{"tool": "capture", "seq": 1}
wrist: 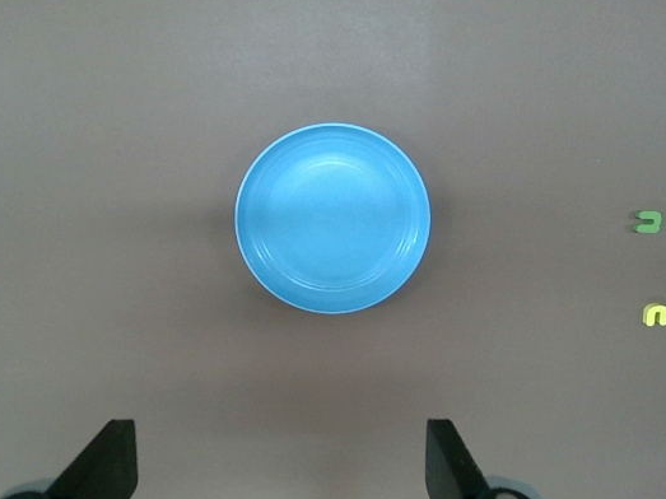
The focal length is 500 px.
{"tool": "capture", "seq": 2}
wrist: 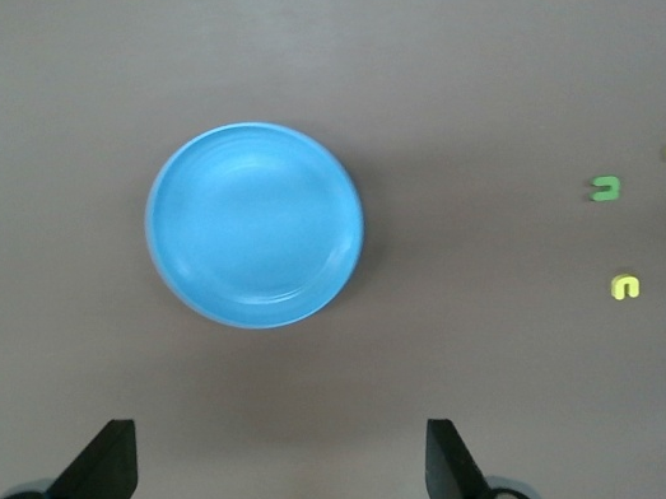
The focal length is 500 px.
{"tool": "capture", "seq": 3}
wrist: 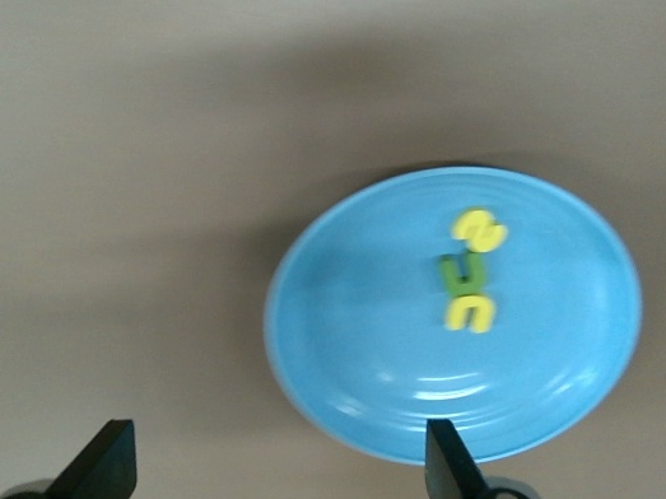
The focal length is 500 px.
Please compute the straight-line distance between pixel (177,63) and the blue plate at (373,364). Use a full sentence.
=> A string stretched from pixel (177,63) to the blue plate at (373,364) would measure 20.0cm.
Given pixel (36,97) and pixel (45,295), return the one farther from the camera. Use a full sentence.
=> Of pixel (36,97) and pixel (45,295), the camera is farther from pixel (45,295).
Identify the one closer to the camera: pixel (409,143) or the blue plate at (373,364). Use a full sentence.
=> Comparing pixel (409,143) with the blue plate at (373,364), the nearer to the camera is pixel (409,143).
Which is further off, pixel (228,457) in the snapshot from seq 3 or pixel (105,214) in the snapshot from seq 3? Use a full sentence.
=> Ranking pixel (228,457) in the snapshot from seq 3 and pixel (105,214) in the snapshot from seq 3 by depth, the farther comes out as pixel (228,457) in the snapshot from seq 3.
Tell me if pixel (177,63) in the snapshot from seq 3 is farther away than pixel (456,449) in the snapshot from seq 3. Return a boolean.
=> True
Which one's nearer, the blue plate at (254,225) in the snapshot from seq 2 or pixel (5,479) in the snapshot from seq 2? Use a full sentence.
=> The nearer to the camera, of the blue plate at (254,225) in the snapshot from seq 2 and pixel (5,479) in the snapshot from seq 2, is the blue plate at (254,225) in the snapshot from seq 2.
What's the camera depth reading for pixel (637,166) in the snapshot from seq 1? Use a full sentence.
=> From the lens, pixel (637,166) in the snapshot from seq 1 is about 51.8cm away.
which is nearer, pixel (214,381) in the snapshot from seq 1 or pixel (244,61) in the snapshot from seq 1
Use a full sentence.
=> In the depth comparison of pixel (214,381) in the snapshot from seq 1 and pixel (244,61) in the snapshot from seq 1, the closer one is pixel (244,61) in the snapshot from seq 1.
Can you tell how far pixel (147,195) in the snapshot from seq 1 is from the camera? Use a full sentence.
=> Pixel (147,195) in the snapshot from seq 1 lies at roughly 50.9cm from the camera.
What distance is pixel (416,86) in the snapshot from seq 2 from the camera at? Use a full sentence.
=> Pixel (416,86) in the snapshot from seq 2 appears at a camera distance of 44.4cm.
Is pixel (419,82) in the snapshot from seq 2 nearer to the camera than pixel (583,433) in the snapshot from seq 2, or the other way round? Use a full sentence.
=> Pixel (583,433) in the snapshot from seq 2 and pixel (419,82) in the snapshot from seq 2 differ in depth, and the closer of them is pixel (419,82) in the snapshot from seq 2.
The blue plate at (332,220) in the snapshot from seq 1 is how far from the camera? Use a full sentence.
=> Looking through the camera, the blue plate at (332,220) in the snapshot from seq 1 is about 51.7cm away.
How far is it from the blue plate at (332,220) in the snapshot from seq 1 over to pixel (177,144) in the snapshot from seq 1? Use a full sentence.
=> The vector from the blue plate at (332,220) in the snapshot from seq 1 to pixel (177,144) in the snapshot from seq 1 has a length of 17.6cm.
